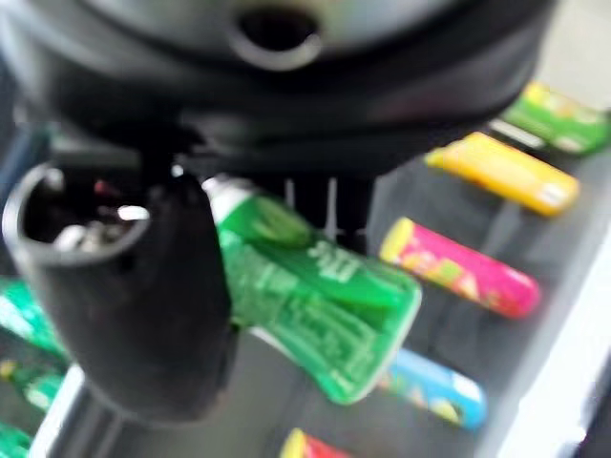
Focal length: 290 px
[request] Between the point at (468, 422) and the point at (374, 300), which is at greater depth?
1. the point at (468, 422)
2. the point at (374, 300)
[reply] 1
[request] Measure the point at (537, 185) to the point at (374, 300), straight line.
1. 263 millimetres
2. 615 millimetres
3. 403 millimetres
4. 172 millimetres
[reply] 3
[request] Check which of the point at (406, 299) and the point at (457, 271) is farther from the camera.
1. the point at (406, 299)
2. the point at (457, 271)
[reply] 2
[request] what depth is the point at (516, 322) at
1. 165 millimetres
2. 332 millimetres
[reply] 2
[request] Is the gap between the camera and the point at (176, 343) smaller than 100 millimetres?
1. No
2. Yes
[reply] 2
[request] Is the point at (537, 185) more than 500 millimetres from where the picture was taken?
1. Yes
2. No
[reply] 2
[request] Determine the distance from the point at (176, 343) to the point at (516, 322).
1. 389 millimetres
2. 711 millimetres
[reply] 1
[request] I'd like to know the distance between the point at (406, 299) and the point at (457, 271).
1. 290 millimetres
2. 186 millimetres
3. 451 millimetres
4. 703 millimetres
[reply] 1
